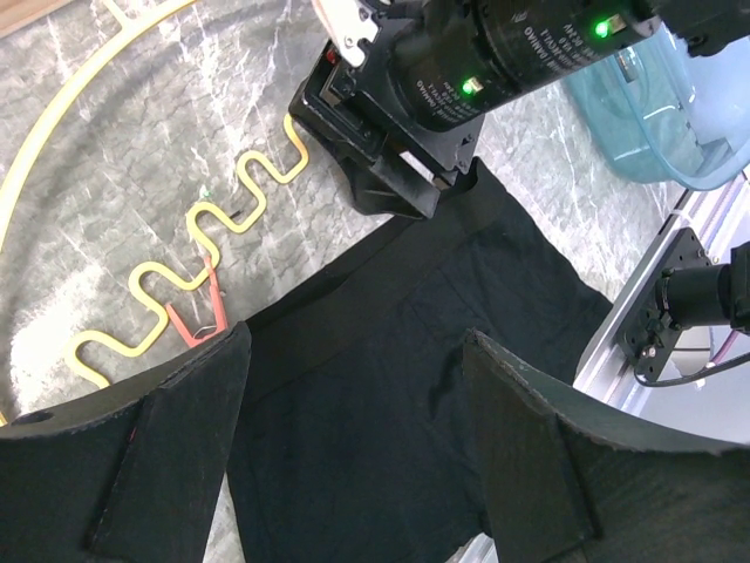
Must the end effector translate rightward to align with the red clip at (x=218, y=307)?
Nope

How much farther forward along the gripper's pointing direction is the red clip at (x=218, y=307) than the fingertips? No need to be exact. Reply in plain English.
Along where the gripper points, the separation between its tips and the red clip at (x=218, y=307) is 9 cm.

